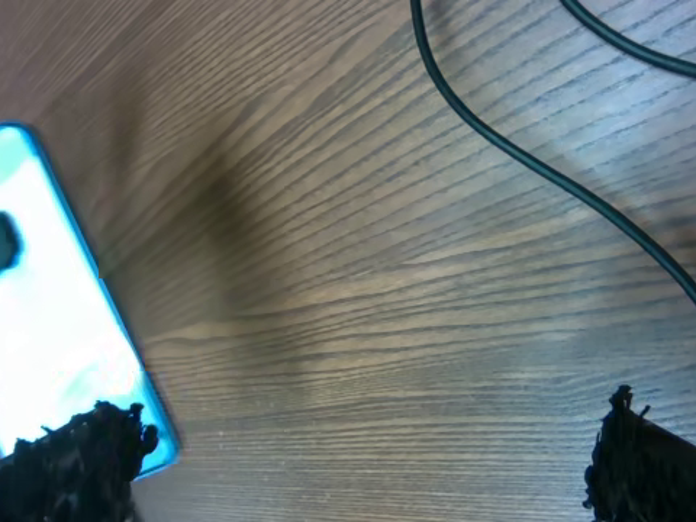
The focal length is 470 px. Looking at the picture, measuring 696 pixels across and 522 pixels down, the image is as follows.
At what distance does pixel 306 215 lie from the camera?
27.9 cm

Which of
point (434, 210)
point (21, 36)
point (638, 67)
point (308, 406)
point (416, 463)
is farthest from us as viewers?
point (21, 36)

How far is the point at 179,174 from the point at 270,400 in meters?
0.168

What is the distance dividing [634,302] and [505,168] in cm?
8.0

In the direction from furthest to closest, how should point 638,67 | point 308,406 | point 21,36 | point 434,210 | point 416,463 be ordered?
point 21,36, point 308,406, point 416,463, point 434,210, point 638,67

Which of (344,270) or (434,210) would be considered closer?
(434,210)

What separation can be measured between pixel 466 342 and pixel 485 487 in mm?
81

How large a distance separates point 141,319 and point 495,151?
1.005ft

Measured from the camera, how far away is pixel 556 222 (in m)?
0.205

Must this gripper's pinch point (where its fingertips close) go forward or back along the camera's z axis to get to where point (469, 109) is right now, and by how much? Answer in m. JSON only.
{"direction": "forward", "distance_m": 0.107}

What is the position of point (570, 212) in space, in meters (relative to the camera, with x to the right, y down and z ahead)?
(0.098, -0.021, 0.201)

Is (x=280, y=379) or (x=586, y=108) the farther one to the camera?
(x=280, y=379)

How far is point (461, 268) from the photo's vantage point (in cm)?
23.3

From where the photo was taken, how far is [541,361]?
0.722 feet

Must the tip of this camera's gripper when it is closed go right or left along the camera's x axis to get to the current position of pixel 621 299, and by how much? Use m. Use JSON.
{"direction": "right", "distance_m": 0.113}

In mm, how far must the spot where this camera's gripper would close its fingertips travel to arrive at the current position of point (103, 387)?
155

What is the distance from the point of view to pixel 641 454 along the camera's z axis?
0.257 ft

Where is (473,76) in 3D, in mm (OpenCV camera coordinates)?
(58, -85, 213)

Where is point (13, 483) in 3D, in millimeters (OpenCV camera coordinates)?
(-44, 30, 65)

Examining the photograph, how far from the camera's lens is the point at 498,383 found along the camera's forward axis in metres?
0.234

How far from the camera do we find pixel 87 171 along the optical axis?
389 millimetres

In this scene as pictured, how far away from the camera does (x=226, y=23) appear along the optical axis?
0.285 m

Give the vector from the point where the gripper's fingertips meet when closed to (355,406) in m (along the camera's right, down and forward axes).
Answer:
(0.000, 0.054, 0.190)

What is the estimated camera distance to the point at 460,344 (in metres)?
0.241

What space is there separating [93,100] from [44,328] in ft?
0.775

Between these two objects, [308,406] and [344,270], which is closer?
[344,270]

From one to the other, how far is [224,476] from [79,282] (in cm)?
23.3
